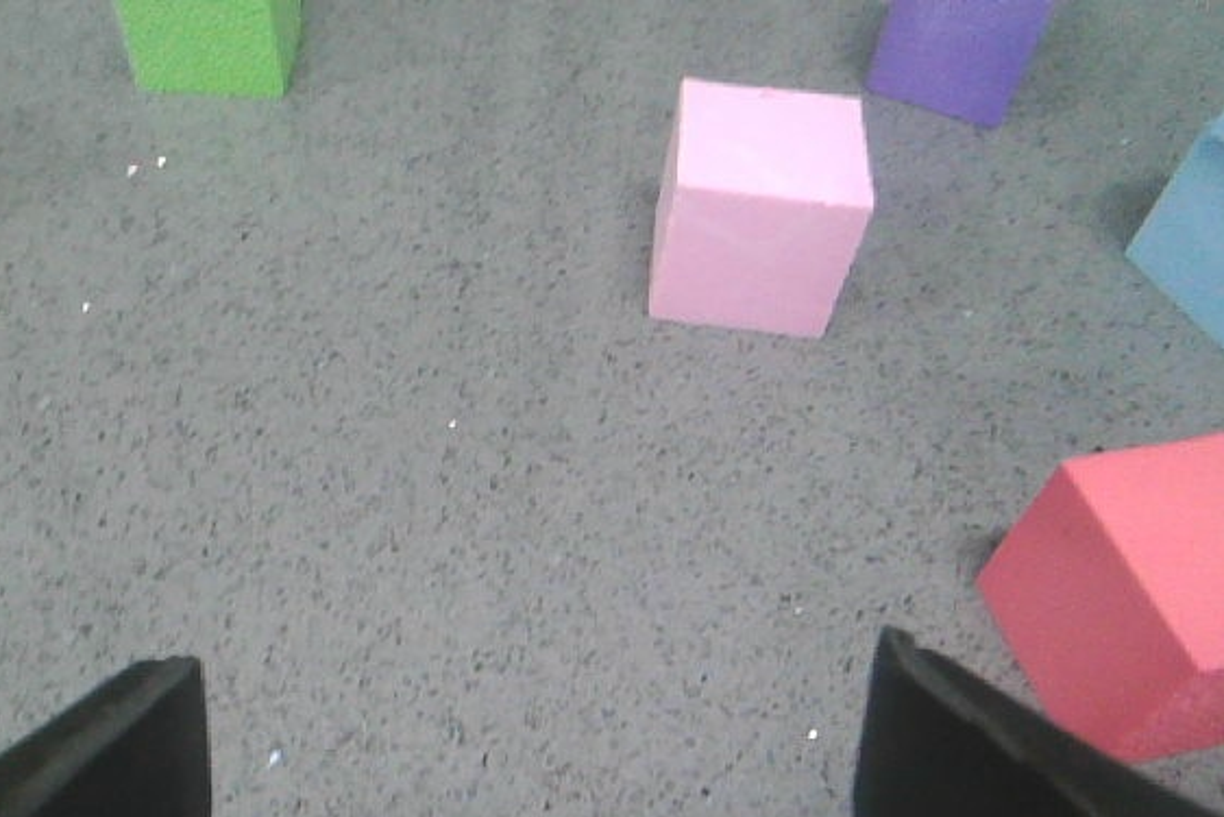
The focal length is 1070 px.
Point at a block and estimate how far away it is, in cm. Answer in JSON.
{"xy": [765, 201], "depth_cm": 33.4}
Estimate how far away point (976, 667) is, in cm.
30.3
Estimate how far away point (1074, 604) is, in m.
0.276
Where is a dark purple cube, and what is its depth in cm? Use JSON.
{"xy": [950, 55], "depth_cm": 45.0}
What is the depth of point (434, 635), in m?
0.298
